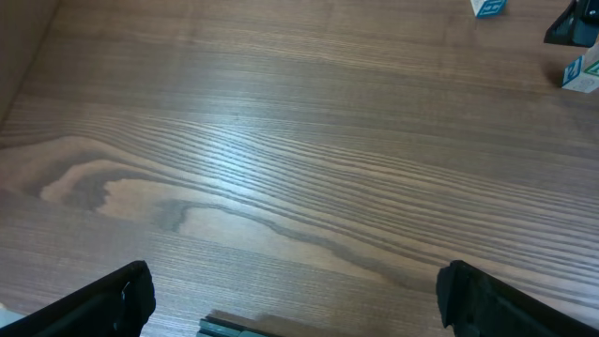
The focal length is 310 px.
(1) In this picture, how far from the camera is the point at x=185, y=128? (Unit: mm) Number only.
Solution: 430
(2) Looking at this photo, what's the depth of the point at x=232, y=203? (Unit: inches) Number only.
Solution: 15.5
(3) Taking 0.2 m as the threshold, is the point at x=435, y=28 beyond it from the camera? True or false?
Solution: true
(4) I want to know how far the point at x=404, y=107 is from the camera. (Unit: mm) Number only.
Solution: 397
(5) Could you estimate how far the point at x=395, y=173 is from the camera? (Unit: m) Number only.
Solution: 0.376
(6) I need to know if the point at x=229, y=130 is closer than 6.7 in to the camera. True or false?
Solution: false
